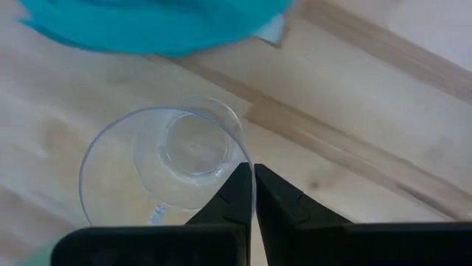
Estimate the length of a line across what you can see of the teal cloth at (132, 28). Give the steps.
True size ≈ 18.0 cm
Opposite edges: (32, 28), (282, 28)
Size in the image = 282 - 32 = 250 px
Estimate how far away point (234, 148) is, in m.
0.181
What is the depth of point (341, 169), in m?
0.184
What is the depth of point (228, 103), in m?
0.186
